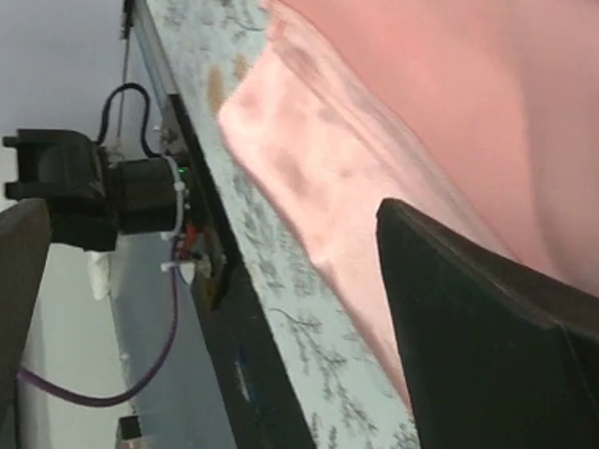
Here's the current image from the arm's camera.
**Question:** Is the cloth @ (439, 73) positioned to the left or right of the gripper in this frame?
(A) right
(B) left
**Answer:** (A)

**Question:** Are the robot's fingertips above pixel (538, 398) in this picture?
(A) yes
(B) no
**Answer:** (A)

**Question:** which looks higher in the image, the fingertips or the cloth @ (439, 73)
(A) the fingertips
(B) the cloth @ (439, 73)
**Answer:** (B)

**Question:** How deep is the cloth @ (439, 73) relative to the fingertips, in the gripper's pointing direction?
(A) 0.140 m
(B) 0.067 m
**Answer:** (B)

